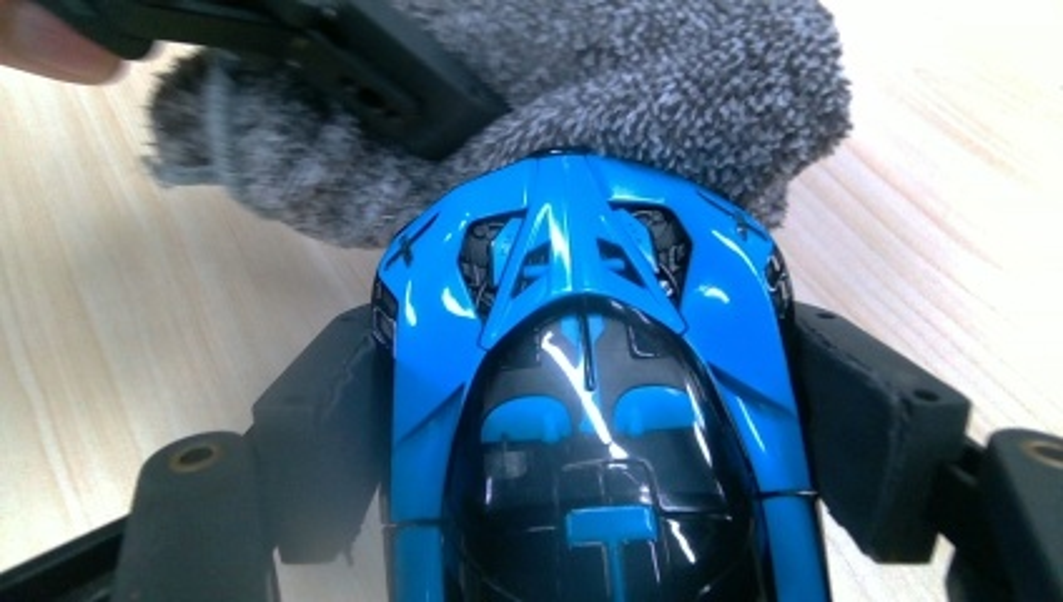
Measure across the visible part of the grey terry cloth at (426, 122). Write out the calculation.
True size ≈ 14.6 cm
Endpoints: (154, 122), (848, 122)
Size in the image = 848 - 154 = 694 px
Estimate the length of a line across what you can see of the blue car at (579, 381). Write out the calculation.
True size ≈ 5.2 cm
Endpoints: (394, 392), (787, 369)
Size in the image = sqrt((787 - 394)^2 + (392 - 369)^2) = 394 px
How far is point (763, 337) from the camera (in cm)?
7.2
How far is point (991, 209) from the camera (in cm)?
18.8
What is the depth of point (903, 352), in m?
0.169
